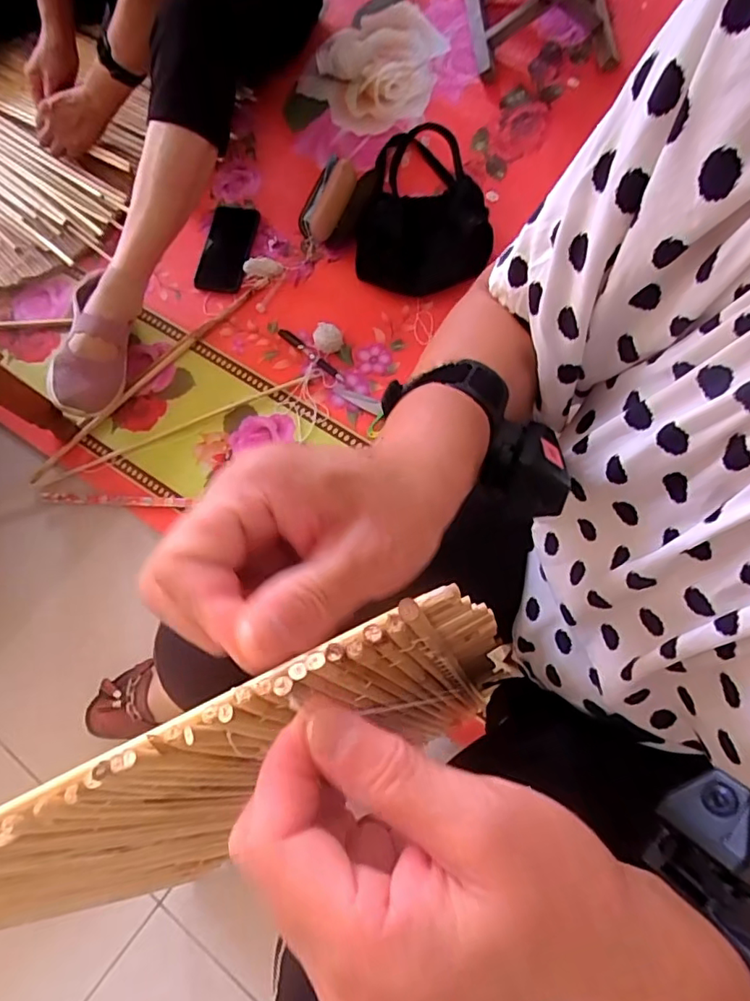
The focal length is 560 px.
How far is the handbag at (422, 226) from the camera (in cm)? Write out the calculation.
Opposite edges: (423, 123), (423, 297)
Actual size: about 29.4 cm
Apparent size = 297 - 123 = 174 px
Depth = focal length * actual size / apparent size = 560 * 29.4 / 174 = 94.6 cm
